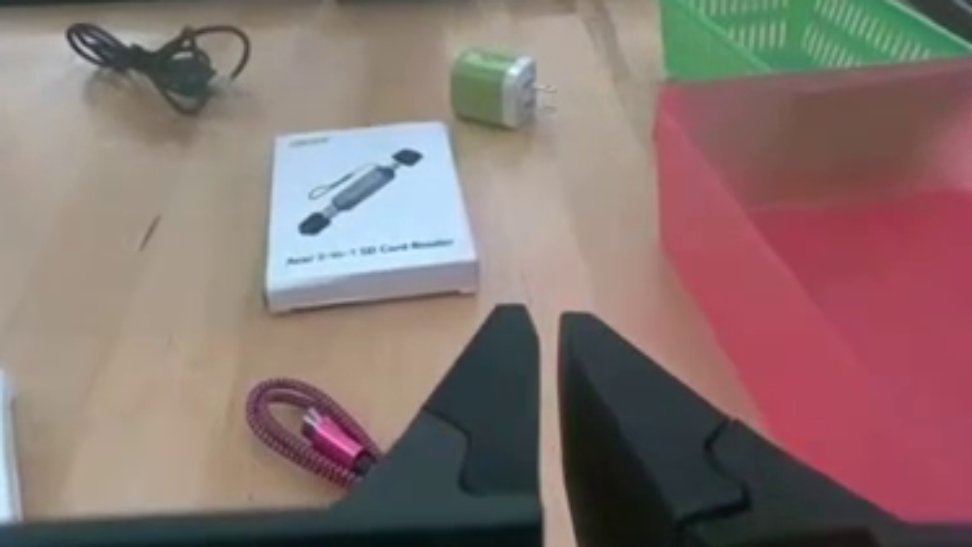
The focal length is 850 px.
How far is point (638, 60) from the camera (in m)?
0.523
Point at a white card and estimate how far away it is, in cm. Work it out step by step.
Position in the image: (366, 213)
Edge pixels: (268, 224), (464, 205)
Span in pixels = √((464 − 268)² + (224 − 205)²) = 197 px
Physical span ≈ 8.4 cm
Distance = focal length × physical span ÷ span in pixels = 850 × 8.4 ÷ 197 = 36.2 cm
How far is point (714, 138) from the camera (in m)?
0.362
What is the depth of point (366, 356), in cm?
31.5
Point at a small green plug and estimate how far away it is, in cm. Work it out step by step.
Position in the image: (493, 84)
Edge pixels: (452, 89), (535, 89)
Span in pixels = 535 − 452 = 83 px
Physical span ≈ 4.4 cm
Distance = focal length × physical span ÷ span in pixels = 850 × 4.4 ÷ 83 = 45.1 cm
